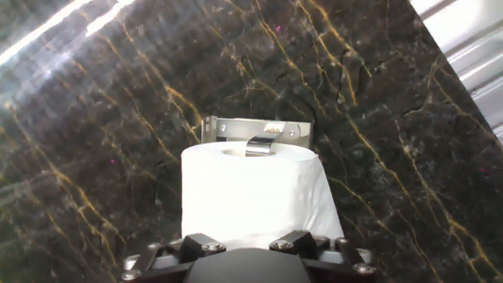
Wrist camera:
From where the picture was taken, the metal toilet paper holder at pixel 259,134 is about 0.33 metres away.
